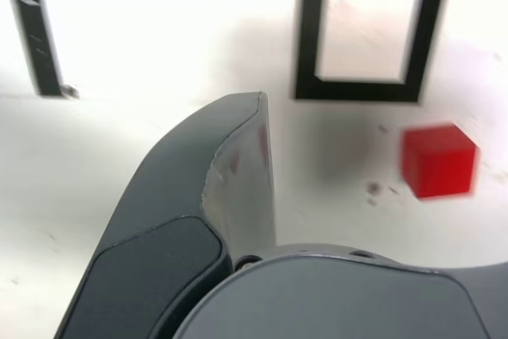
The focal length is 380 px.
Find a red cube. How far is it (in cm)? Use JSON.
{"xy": [439, 161], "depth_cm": 25.7}
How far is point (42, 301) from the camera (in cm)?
38.0
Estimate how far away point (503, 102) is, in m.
0.28
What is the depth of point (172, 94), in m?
0.28
